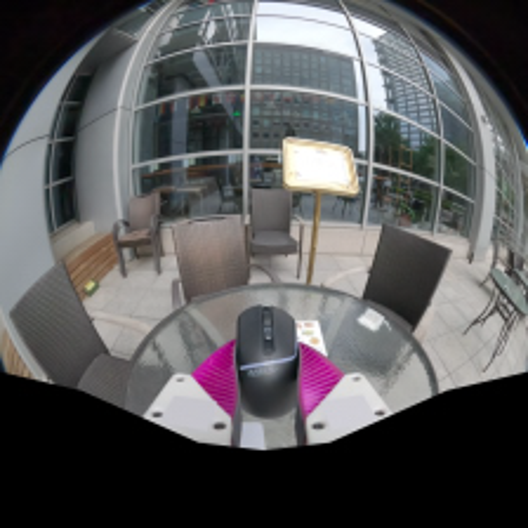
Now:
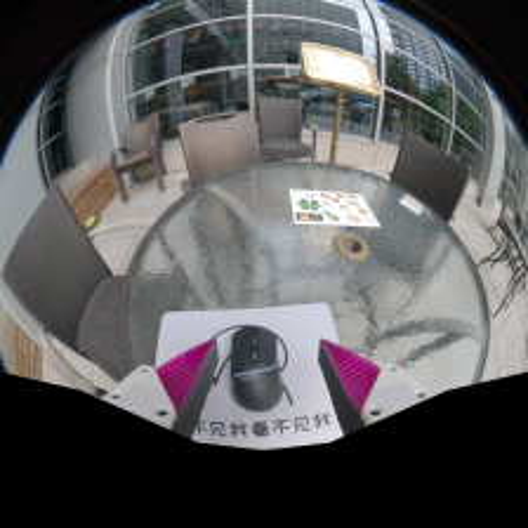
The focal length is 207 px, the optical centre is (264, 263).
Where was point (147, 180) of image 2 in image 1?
[145, 258]
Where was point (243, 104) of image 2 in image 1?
[239, 191]
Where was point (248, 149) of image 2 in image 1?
[235, 255]
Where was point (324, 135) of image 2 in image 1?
[313, 225]
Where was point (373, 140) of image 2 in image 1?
[361, 224]
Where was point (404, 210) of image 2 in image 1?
[359, 329]
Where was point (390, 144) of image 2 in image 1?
[377, 227]
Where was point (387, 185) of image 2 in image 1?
[350, 300]
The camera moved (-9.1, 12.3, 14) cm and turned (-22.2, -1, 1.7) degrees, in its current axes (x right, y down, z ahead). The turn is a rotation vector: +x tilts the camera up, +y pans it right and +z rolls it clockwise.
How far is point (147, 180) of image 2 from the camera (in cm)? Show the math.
Same point in image 1: (145, 258)
Lens distortion: too large to triangulate
Depth by eye ≈ 249.2 cm
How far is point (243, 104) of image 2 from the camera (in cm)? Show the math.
Same point in image 1: (239, 191)
Lens distortion: too large to triangulate
Depth by eye ≈ 209.2 cm
